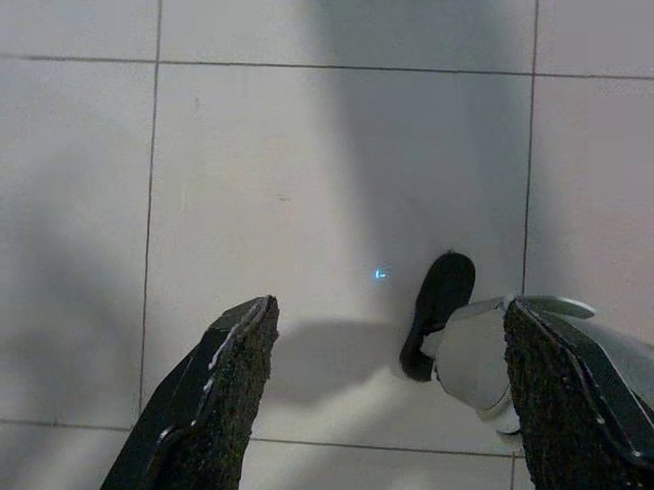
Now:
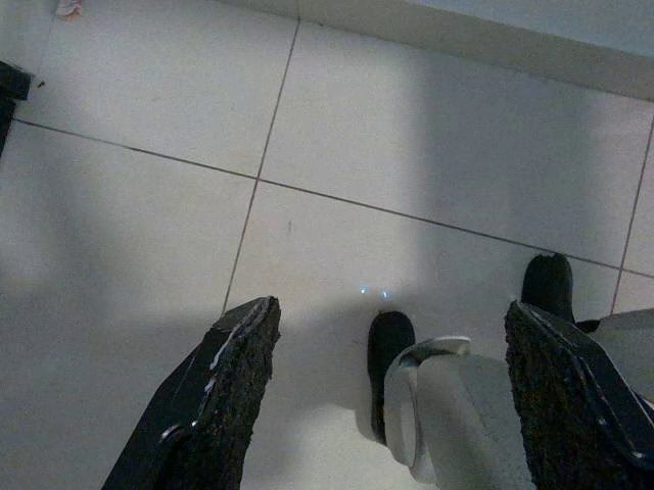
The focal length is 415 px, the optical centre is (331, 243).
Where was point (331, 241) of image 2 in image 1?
[239, 105]
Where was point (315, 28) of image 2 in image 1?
out of view
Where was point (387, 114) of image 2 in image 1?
out of view
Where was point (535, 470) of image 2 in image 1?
on the gripper
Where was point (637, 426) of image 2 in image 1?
on the gripper
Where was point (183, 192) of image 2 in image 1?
[96, 86]
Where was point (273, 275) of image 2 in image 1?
[189, 146]
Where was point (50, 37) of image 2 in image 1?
out of view
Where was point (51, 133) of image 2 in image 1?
out of view
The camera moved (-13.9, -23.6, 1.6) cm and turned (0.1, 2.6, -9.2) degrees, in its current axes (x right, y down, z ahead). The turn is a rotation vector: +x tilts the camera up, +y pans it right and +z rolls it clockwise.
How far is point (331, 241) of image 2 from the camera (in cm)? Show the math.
In image 1: (239, 105)
Lens distortion: small
Corrected for the turn = (239, 105) rotated by (-0.1, -2.6, 9.2) degrees = (243, 90)
Disparity in y = 90 - 241 = -151 px
Pixels from centre = 90 - 243 = -153 px
Depth = (focal length · move down - pixels from centre · move ahead) / disparity = (415 · (-23.6) - (-153) · 1.6) / (-151) = (-9794 - (-244.8)) / (-151) = -9549.2 / (-151) = 63.2 cm
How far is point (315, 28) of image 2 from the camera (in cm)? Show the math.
In image 1: out of view, so can't triangulate
Depth ≈ 65.8 cm
